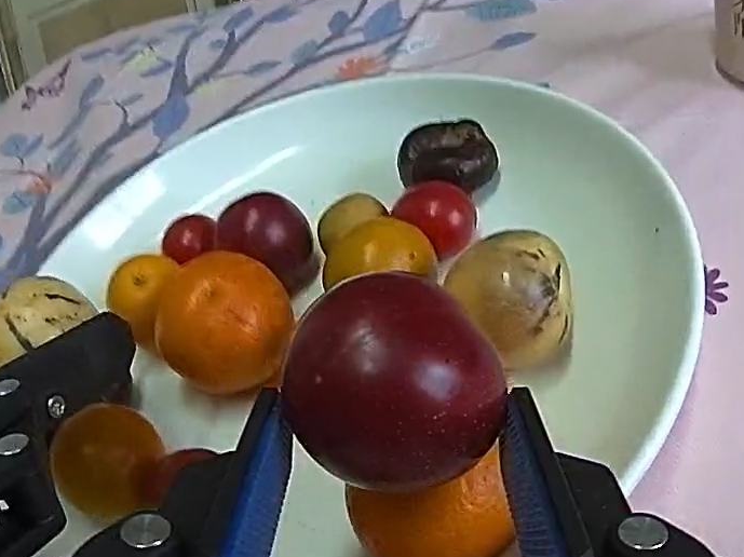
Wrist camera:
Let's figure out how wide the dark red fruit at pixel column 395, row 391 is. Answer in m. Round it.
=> I'd estimate 0.04m.
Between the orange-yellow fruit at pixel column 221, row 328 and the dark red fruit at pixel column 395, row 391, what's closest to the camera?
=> I'd say the dark red fruit.
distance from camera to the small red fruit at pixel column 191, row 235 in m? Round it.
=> The small red fruit at pixel column 191, row 235 sits about 0.25m away.
